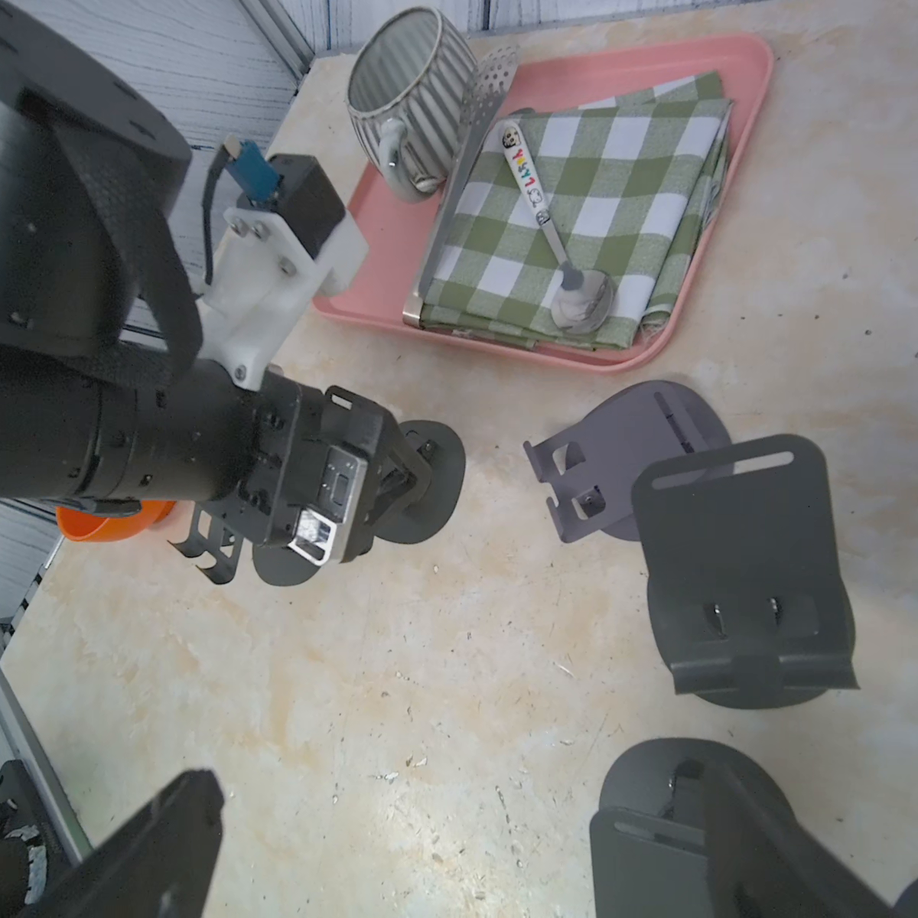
[INFO] hand-frame displacement to the green checked cloth seen at [632, 154]: right by 10.4 cm / up by 11.8 cm / forward by 31.4 cm
[INFO] up/down move to align with the pink tray seen at [571, 81] (tool frame): up by 16.8 cm
[INFO] nearer jaws the grey striped mug seen at [402, 119] vs the spoon seen at [586, 291]: the spoon
[INFO] the pink tray seen at [571, 81] forward distance from tips along the gripper's pointing direction: 40.3 cm
[INFO] the pink tray seen at [571, 81] lateral offset from jaws: right by 7.7 cm
